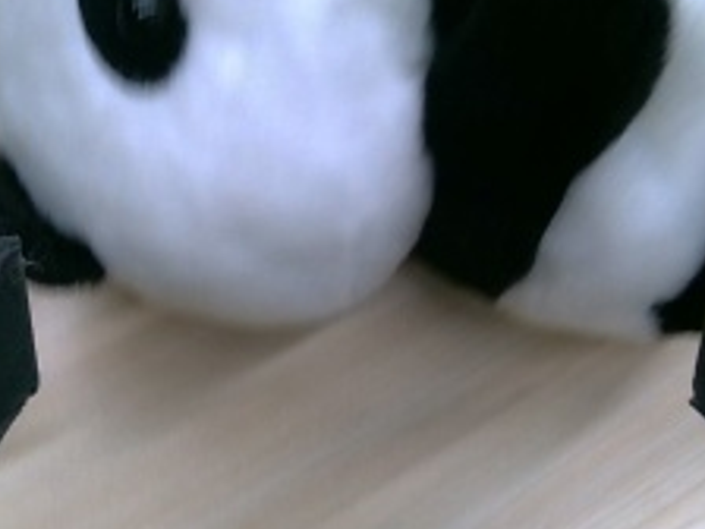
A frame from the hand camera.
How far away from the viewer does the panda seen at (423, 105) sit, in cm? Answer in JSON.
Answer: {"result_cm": 13}
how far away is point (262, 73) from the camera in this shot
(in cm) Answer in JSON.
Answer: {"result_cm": 12}
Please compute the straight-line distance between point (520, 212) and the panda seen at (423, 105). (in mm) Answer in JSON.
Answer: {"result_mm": 31}
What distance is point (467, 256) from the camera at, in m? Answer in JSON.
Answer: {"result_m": 0.16}
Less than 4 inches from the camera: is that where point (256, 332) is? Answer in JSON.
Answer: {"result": false}
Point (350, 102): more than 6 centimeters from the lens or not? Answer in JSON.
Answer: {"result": true}
